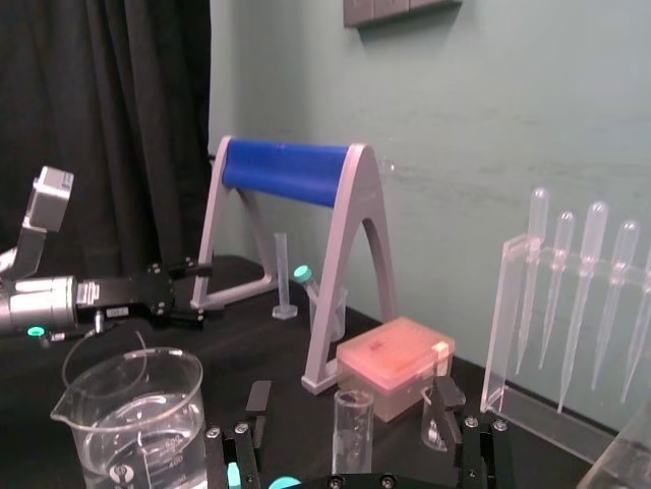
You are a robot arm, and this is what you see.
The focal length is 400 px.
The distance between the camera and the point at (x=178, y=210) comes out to 96.5 cm.
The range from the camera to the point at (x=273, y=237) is 130.3 cm.
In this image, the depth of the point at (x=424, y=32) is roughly 74.4 cm.
